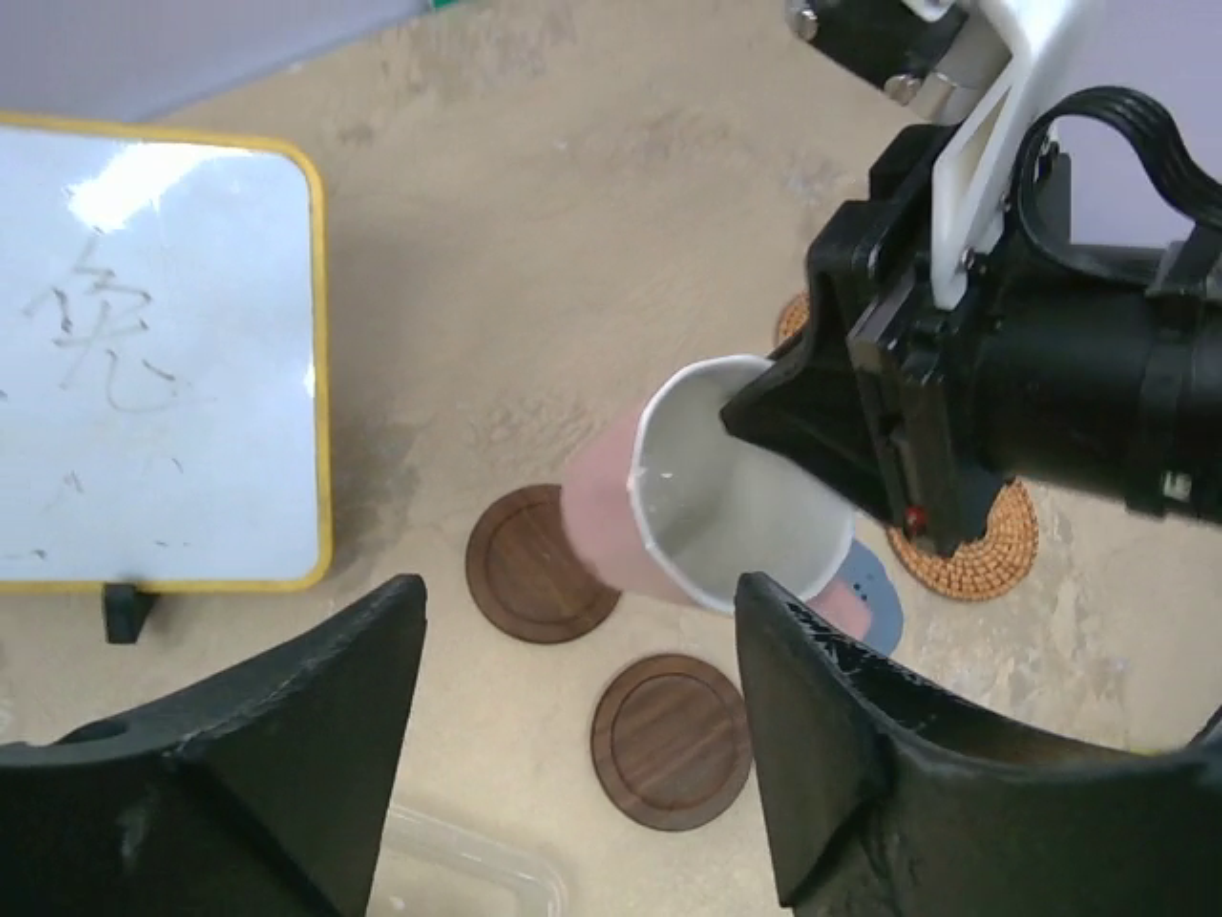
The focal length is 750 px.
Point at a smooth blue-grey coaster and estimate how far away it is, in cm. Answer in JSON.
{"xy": [863, 572], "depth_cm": 45.3}
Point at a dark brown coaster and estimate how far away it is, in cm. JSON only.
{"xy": [669, 736], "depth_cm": 40.0}
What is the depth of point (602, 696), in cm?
40.4
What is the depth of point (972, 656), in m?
0.451
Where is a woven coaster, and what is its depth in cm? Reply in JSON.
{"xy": [986, 568], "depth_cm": 46.7}
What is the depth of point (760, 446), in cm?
25.8
